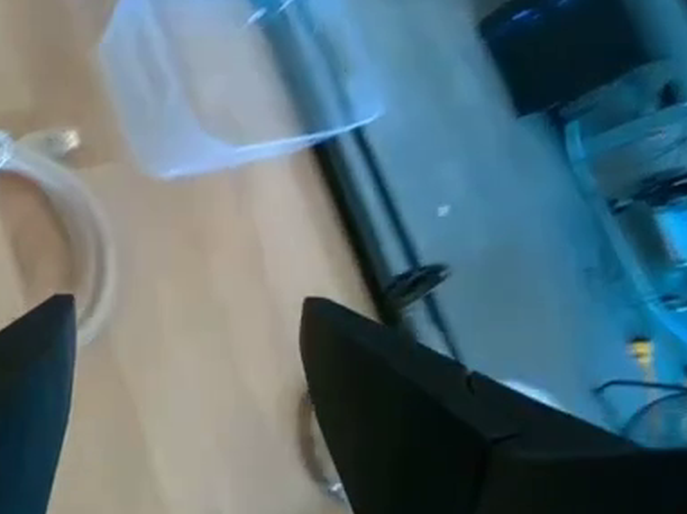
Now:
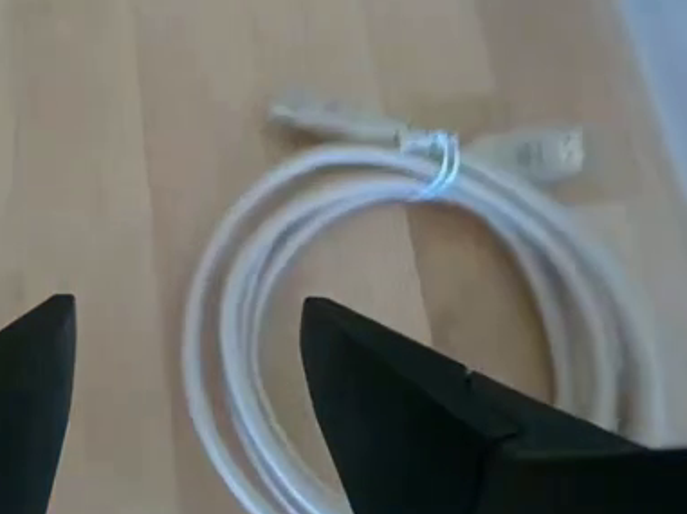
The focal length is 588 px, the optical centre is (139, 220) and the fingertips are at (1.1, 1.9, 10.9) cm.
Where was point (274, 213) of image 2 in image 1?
out of view
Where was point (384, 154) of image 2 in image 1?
out of view
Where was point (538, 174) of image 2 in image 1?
[56, 152]
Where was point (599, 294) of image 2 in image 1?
[89, 216]
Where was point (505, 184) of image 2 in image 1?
[41, 159]
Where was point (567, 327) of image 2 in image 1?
[77, 235]
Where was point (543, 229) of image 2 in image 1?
[62, 182]
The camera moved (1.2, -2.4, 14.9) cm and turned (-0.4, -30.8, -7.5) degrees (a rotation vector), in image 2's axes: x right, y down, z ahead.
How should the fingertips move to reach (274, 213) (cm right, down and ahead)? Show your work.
Same point in image 1: out of view, so can't triangulate
Depth ≈ 20.0 cm
Right of the camera = (x - centre x) · depth / focal length = (274 - 139) · 20.0 / 588 = 4.6 cm
Down from the camera = (y - centre y) · depth / focal length = (213 - 220) · 20.0 / 588 = -0.2 cm
From the fingertips = (right, down, depth) - fingertips = (4.6, -0.2, 20.0) - (1.1, 1.9, 10.9) = (3.5, -2.1, 9.1) cm
Would the fingertips close on that exact spot? no
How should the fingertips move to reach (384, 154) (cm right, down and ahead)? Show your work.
Same point in image 1: out of view, so can't triangulate
Depth ≈ 20.0 cm
Right of the camera = (x - centre x) · depth / focal length = (384 - 139) · 20.0 / 588 = 8.3 cm
Down from the camera = (y - centre y) · depth / focal length = (154 - 220) · 20.0 / 588 = -2.2 cm
From the fingertips = (right, down, depth) - fingertips = (8.3, -2.2, 20.0) - (1.1, 1.9, 10.9) = (7.2, -4.1, 9.1) cm
Would the fingertips close on that exact spot? no
